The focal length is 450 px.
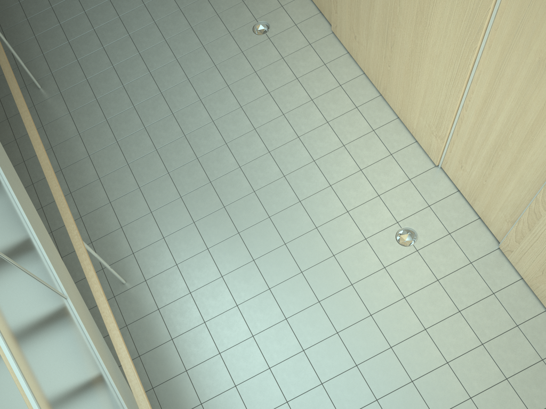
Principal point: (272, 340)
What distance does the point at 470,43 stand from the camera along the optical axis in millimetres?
3038

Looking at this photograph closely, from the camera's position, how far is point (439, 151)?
3.99 metres

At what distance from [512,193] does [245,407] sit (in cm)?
265

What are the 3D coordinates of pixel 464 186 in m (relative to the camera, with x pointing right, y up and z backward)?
(1.67, 1.34, -3.95)

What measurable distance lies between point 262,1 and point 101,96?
6.79 ft

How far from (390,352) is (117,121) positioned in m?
3.70

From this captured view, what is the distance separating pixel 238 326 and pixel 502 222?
2.35 metres

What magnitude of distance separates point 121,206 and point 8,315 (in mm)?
2634

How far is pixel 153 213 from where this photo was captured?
4384mm

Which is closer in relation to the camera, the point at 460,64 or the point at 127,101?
the point at 460,64

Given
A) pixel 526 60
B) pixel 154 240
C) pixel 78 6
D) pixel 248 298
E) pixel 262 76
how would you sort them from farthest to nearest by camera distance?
pixel 78 6, pixel 262 76, pixel 154 240, pixel 248 298, pixel 526 60

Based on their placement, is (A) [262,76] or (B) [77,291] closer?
(B) [77,291]

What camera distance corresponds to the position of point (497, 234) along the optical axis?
3.84m

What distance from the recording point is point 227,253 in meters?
4.17

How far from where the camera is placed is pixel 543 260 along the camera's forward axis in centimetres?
341

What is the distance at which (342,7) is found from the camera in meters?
4.32

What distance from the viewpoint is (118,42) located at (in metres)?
5.08

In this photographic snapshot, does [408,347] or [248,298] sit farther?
[248,298]

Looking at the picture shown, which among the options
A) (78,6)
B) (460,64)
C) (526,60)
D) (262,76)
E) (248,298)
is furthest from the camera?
(78,6)

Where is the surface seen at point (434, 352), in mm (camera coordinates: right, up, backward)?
(1312, -101, -3684)

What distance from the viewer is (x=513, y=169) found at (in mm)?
3275

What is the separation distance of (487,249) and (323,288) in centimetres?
143

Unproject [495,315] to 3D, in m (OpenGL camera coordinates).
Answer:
(1.82, 0.20, -3.71)
